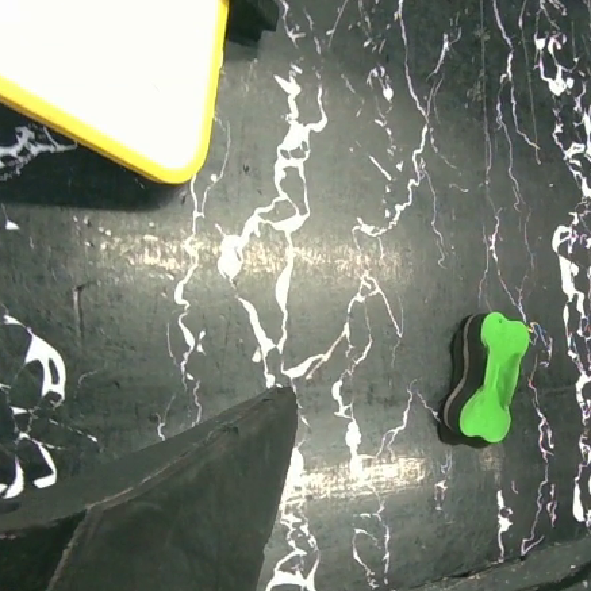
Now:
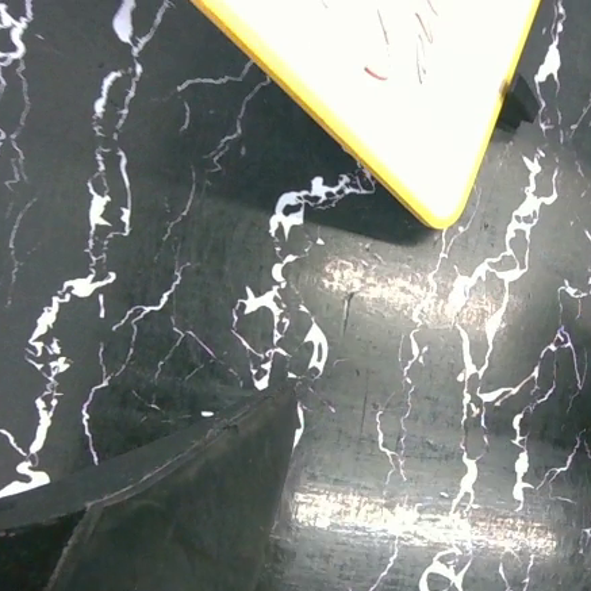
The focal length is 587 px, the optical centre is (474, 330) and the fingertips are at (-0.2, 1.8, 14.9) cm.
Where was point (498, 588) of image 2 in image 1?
[357, 575]
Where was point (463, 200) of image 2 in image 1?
[203, 145]
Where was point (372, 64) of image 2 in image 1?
out of view
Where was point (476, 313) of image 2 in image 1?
[258, 277]
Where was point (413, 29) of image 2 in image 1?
out of view
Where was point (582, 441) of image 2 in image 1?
[415, 393]
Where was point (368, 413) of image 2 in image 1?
[145, 429]
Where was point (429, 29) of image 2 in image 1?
out of view
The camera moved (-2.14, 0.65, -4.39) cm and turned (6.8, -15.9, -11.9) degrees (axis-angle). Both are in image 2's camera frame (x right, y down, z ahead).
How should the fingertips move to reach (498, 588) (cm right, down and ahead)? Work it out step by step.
In image 1: (357, 575)
Lens distortion: small
Corrected for the turn = (357, 575) rotated by (-6.8, 15.9, 11.9) degrees = (462, 639)
Shift in y = 639 - 588 = 51 px
Pixels from centre = 639 - 330 = 309 px
Depth = (focal length * move down - pixels from centre * move ahead) / shift = (587 * 0.65 - 309 * (-4.39)) / 51 = (381.55 - (-1356.51)) / 51 = 1738.06 / 51 = 34.1 cm
Right of the camera = (x - centre x) * depth / focal length = (498 - 474) * 34.1 / 587 = 1.4 cm
Down from the camera = (y - centre y) * depth / focal length = (588 - 330) * 34.1 / 587 = 15.0 cm
Offset = (right, down, depth) - fingertips = (1.4, 15.0, 34.1) - (-0.2, 1.8, 14.9) = (1.6, 13.2, 19.2) cm
If I closed now, would that point be between the fingertips? no
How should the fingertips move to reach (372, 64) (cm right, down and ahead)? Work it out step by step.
In image 1: out of view, so can't triangulate
Depth by eye ≈ 24.0 cm
Right of the camera = (x - centre x) * depth / focal length = (372 - 474) * 24.0 / 587 = -4.2 cm
Down from the camera = (y - centre y) * depth / focal length = (64 - 330) * 24.0 / 587 = -10.9 cm
Offset = (right, down, depth) - fingertips = (-4.2, -10.9, 24.0) - (-0.2, 1.8, 14.9) = (-4.0, -12.7, 9.1) cm
If I closed now, would that point be between the fingertips? no
